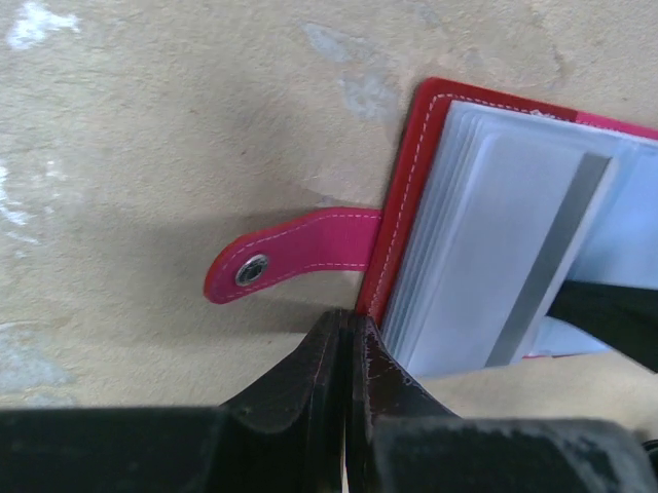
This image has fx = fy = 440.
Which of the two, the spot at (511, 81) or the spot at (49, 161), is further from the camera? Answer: The spot at (511, 81)
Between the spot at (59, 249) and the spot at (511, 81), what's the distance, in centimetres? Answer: 13.1 cm
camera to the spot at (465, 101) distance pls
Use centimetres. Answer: 12.1 cm
